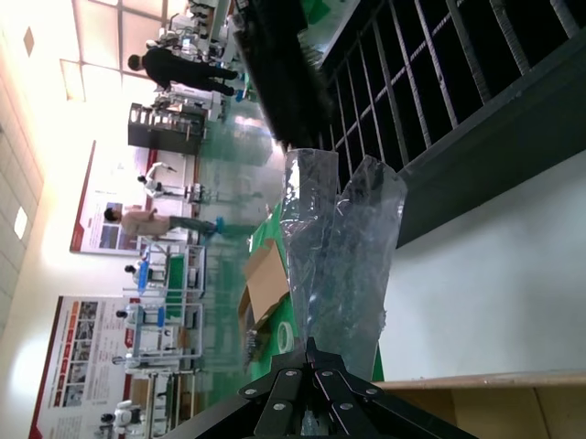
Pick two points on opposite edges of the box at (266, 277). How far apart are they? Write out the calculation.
Physical span ~ 30.2 cm
Endpoints: (259, 327), (272, 239)
Span in the image = sqrt((272 - 259)**2 + (327 - 239)**2) = 89 px
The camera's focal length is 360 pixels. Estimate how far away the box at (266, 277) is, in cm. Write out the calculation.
Depth = focal length * physical span / span in the image = 360 * 30.2 / 89 = 122.2 cm
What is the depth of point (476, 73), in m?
0.353
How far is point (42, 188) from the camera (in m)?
7.321
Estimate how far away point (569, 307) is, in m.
0.364
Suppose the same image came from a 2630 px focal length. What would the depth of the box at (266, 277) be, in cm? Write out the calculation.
Depth = focal length * physical span / span in the image = 2630 * 30.2 / 89 = 892.4 cm
